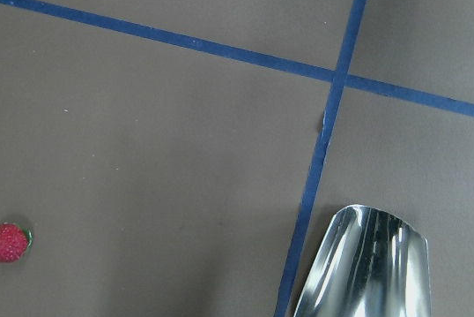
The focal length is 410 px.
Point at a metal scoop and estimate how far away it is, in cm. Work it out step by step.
Pixel: (363, 310)
Edges: (306, 283), (428, 283)
Apparent size = 428 - 306 = 122 px
Actual size ≈ 9.0 cm
Distance = focal length × actual size / apparent size = 410 × 9.0 / 122 = 30.2 cm
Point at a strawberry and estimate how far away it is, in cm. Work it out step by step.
Pixel: (7, 242)
Edges: (7, 223), (7, 261)
Apparent size = 261 - 223 = 38 px
Actual size ≈ 3.0 cm
Distance = focal length × actual size / apparent size = 410 × 3.0 / 38 = 32.4 cm
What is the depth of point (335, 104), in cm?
32.8
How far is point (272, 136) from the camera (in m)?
0.330
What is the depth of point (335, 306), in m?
0.303
